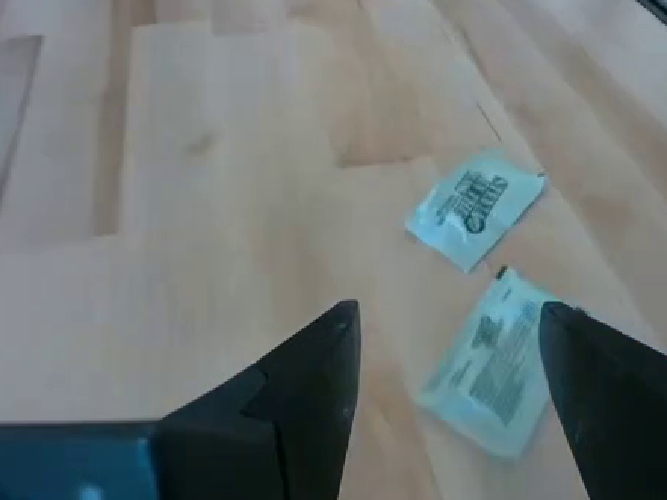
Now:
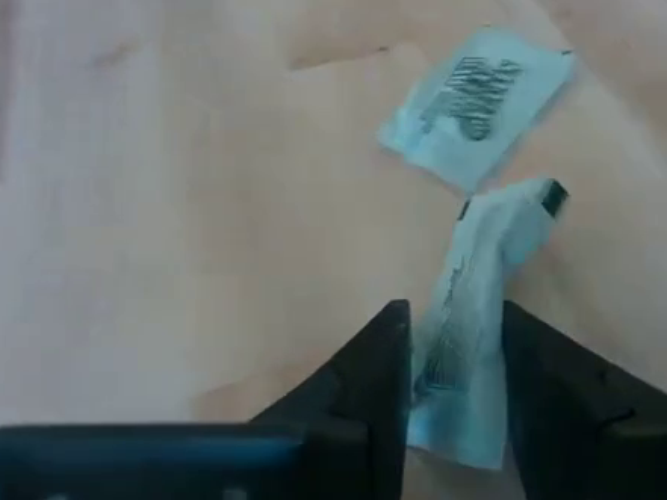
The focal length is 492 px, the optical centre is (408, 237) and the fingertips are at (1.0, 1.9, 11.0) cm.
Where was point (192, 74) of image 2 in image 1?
[263, 163]
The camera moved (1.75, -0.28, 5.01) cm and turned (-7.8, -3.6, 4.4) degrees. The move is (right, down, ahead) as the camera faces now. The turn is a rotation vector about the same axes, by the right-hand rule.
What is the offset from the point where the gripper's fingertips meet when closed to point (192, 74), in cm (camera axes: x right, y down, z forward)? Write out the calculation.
Same point in image 1: (263, 163)
Lens distortion: small
Corrected for the turn = (263, 163) rotated by (7.8, 3.6, -4.4) degrees = (285, 105)
Disparity in x = 285 − 192 = 93 px
Pixels from centre = 285 − 408 = -123 px
Depth = (focal length × move right − pixels from centre × move ahead) ÷ disparity = (492 × 1.75 − (-123) × 5.01) ÷ 93 = (861 − (-616.23)) ÷ 93 = 1477.23 ÷ 93 = 15.9 cm
Right of the camera = (x − centre x) × depth ÷ focal length = (192 − 408) × 15.9 ÷ 492 = -7.0 cm
Down from the camera = (y − centre y) × depth ÷ focal length = (74 − 237) × 15.9 ÷ 492 = -5.3 cm
Offset = (right, down, depth) − fingertips = (-7.0, -5.3, 15.9) − (1.0, 1.9, 11.0) = (-8.0, -7.2, 4.9) cm
Between the fingers? no
